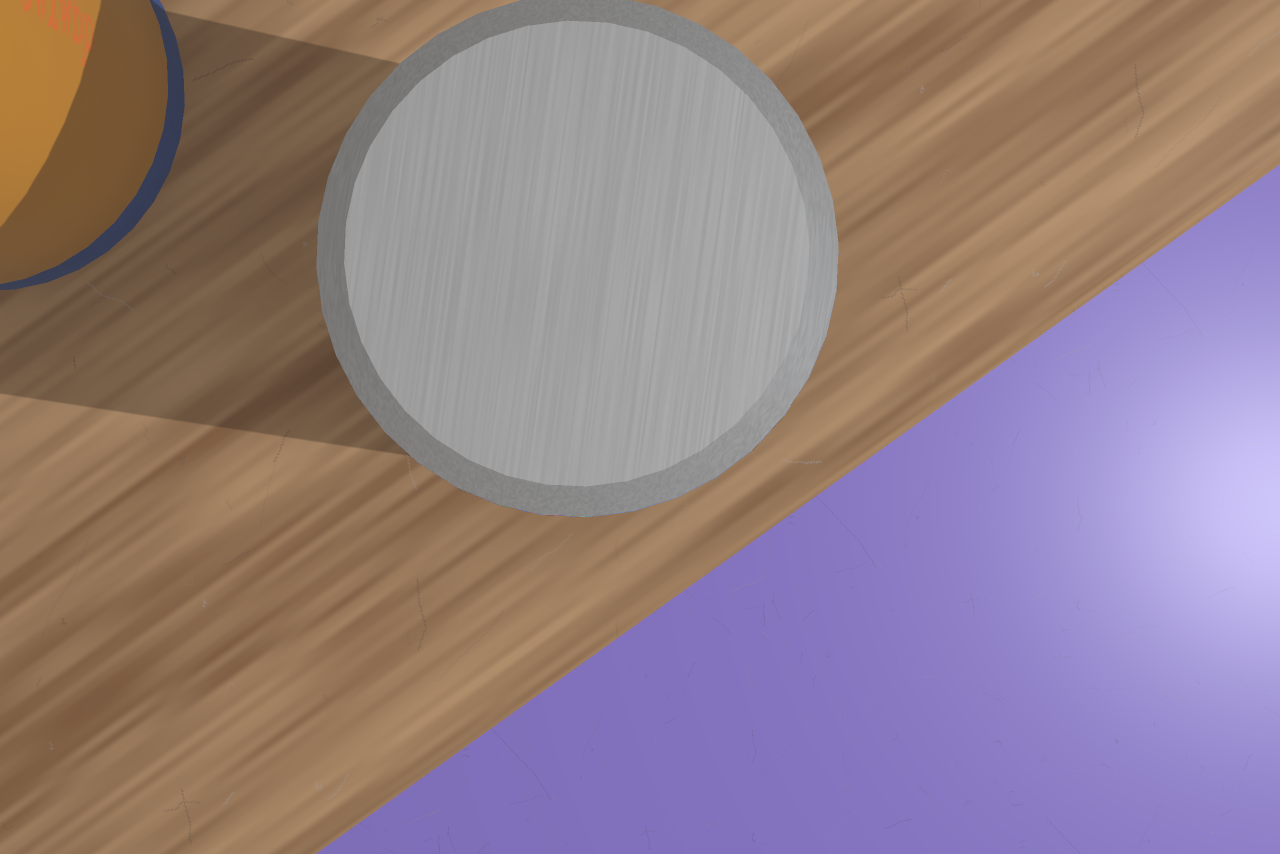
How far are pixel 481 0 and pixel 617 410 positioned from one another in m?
0.144

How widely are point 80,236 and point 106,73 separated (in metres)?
0.043

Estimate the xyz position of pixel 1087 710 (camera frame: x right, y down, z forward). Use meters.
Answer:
(0.259, 0.164, 1.309)

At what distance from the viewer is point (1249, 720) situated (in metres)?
1.309

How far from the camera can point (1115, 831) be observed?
1.310m

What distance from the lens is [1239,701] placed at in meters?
1.309

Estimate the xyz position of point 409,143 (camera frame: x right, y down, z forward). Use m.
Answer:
(-0.029, -0.035, 0.281)

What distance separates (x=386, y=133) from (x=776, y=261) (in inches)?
2.01

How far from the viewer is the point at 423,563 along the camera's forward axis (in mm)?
404

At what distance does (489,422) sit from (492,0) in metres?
0.143

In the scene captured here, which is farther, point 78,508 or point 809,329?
point 78,508

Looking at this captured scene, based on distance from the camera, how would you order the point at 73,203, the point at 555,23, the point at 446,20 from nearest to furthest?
the point at 555,23
the point at 73,203
the point at 446,20

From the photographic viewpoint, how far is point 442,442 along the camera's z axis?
0.924 feet

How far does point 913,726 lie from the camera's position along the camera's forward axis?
1.309m

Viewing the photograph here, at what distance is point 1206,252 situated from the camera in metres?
1.305

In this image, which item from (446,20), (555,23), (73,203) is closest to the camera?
(555,23)

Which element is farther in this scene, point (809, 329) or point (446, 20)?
point (446, 20)

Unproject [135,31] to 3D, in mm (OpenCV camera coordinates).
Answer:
(-81, -64, 364)

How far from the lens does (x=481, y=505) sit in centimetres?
40.4

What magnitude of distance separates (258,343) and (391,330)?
12.7cm

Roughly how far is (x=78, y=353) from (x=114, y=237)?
22mm

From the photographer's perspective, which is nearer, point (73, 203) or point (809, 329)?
point (809, 329)

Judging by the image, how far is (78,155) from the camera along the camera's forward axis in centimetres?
34.3
